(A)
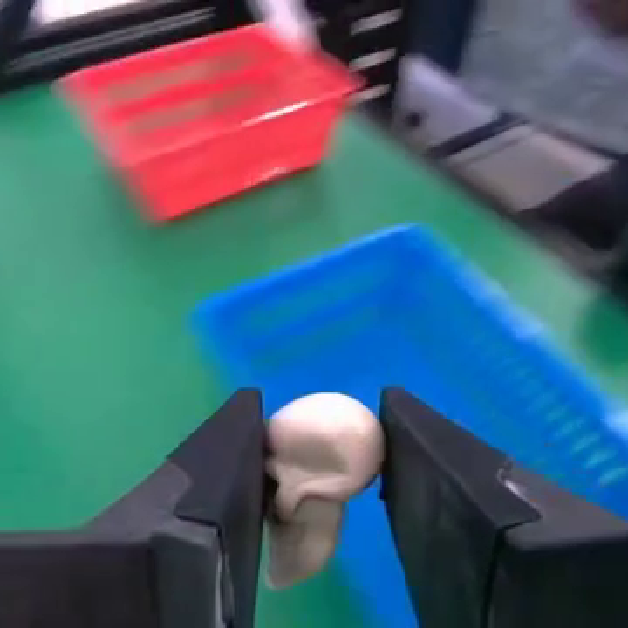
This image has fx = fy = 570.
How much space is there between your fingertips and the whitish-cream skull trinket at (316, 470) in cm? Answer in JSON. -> {"result_cm": 2.0}
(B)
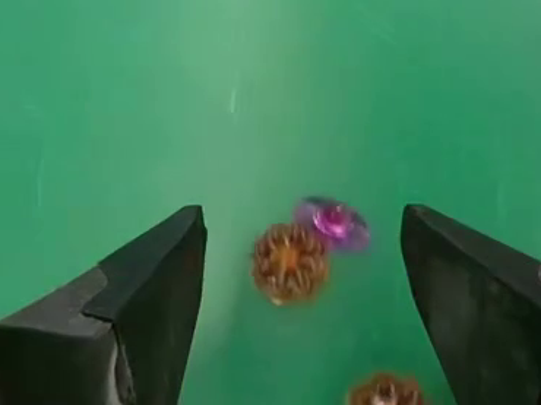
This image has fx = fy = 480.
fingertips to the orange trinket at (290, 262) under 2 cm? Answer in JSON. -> {"result": false}
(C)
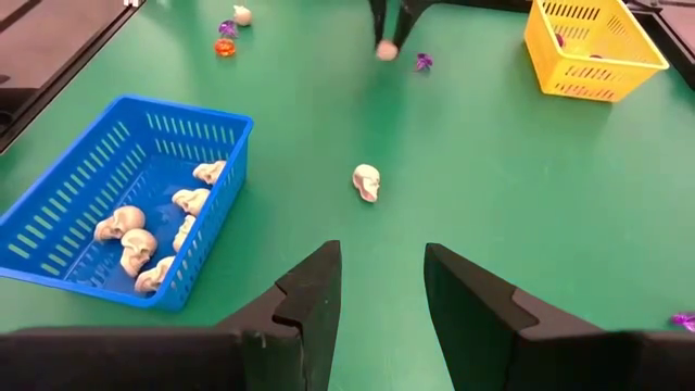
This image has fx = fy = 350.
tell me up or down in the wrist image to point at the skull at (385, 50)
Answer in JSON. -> {"result": "up"}
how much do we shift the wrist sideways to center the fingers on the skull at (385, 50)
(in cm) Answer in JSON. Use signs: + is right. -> {"right_cm": 2.8}
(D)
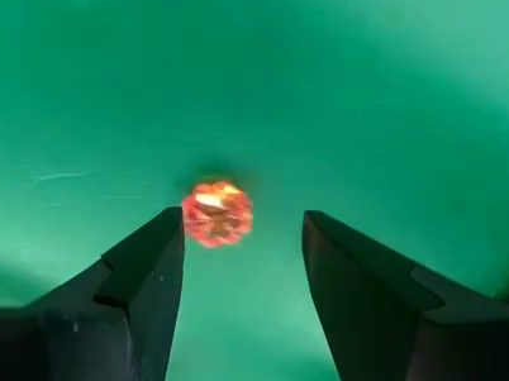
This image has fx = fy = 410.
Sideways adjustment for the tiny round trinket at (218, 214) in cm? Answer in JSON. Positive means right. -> {"right_cm": -0.7}
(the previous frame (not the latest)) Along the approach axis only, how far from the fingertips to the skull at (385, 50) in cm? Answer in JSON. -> {"result_cm": 34.0}
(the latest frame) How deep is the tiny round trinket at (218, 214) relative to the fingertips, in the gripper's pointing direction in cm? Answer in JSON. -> {"result_cm": 3.2}
